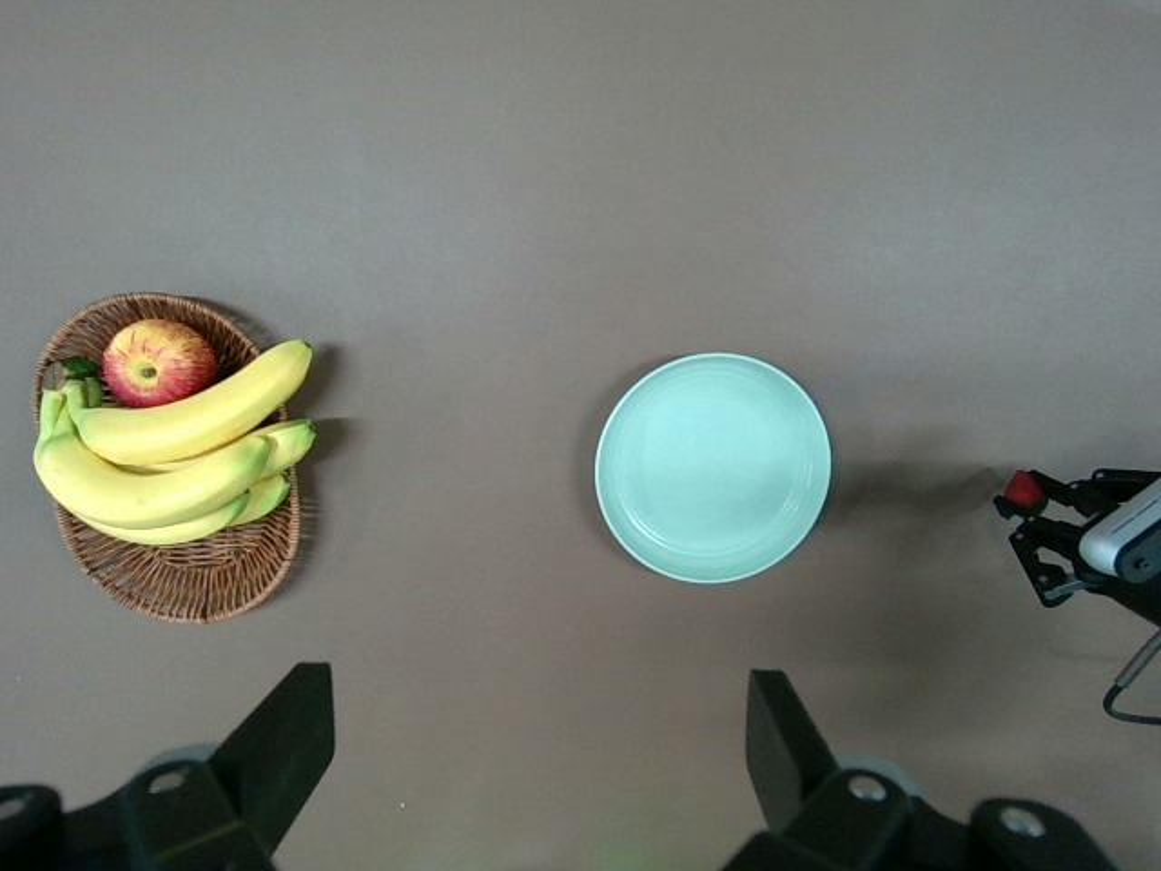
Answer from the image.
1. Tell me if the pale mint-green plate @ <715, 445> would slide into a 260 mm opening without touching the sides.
yes
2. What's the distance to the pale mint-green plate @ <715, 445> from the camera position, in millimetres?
Around 606 mm.
